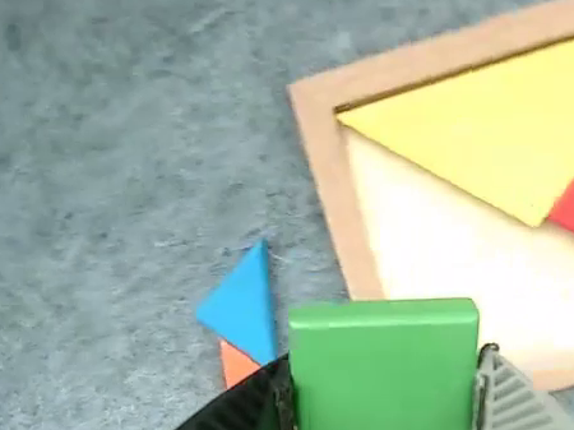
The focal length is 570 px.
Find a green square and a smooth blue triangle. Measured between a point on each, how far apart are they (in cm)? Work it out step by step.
Green square: at (384, 370), depth ≈ 12.3 cm
Smooth blue triangle: at (236, 310), depth ≈ 18.6 cm
Gap in the image plane ≈ 4.3 cm
Depth gap = 18.6 - 12.3 = 6.3 cm
Straight-line distance = √(gap in the image plane² + depth gap²) = √(4.3² + 6.3²) = 7.6 cm
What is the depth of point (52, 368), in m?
0.207
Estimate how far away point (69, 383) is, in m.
0.209
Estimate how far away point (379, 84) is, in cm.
15.7
